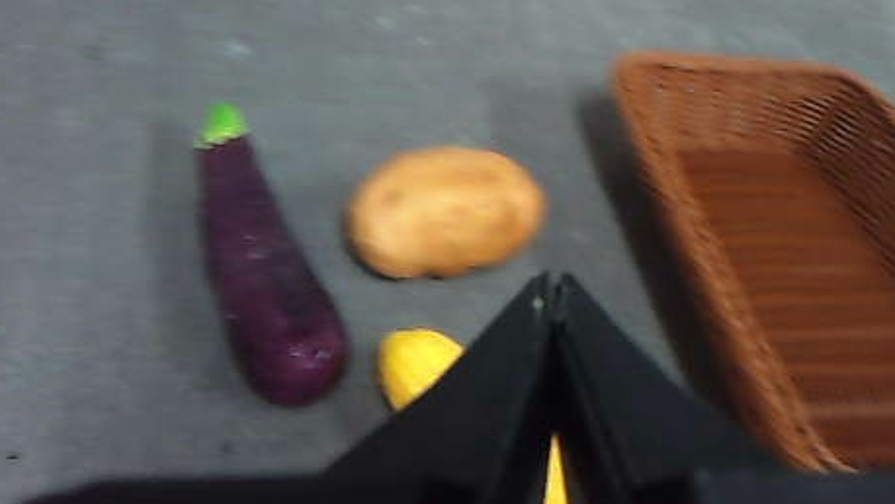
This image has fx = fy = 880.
A gripper heading camera-right to come level with the eggplant halts here. Which error is this, stopped short or overshot?
1) stopped short
2) overshot
-> 2
To tow the eggplant further from the centre of the photo, which side of it should the rope be tied to, right or left?
1) right
2) left
-> 2
